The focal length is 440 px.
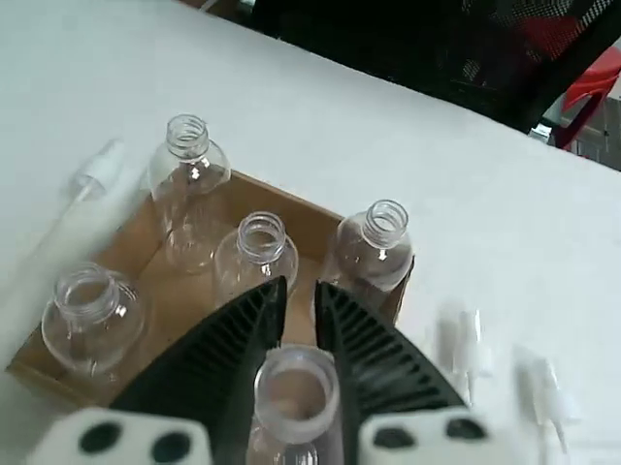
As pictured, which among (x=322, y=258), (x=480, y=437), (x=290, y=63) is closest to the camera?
(x=480, y=437)

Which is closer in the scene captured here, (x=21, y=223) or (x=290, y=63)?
(x=21, y=223)

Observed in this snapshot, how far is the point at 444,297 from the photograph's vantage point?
0.33 meters

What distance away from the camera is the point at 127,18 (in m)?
0.46

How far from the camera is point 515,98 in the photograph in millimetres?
632

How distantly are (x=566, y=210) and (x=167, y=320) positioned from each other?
357 millimetres

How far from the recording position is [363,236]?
0.22 m

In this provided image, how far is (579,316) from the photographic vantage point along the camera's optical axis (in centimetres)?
33.8

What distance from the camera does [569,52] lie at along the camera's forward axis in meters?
0.54

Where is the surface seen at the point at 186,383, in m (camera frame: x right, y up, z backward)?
(-0.027, -0.031, -0.090)

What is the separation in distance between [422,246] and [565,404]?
0.468 feet

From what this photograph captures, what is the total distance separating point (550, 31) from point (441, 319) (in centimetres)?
42.0

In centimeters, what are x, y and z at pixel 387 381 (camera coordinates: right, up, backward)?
(1.5, -3.1, -9.1)

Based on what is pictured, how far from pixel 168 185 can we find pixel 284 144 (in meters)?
0.17

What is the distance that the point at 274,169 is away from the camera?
37.1 centimetres

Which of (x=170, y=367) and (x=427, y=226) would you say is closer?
(x=170, y=367)

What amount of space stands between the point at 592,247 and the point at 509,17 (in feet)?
1.01

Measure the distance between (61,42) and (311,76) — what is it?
0.796 ft

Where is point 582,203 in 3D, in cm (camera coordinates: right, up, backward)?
(25.0, 2.7, -41.5)

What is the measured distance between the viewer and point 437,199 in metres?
0.39

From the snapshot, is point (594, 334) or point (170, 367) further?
point (594, 334)

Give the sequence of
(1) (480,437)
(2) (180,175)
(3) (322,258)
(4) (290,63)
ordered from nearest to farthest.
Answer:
(1) (480,437)
(2) (180,175)
(3) (322,258)
(4) (290,63)

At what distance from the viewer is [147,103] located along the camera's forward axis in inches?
15.40
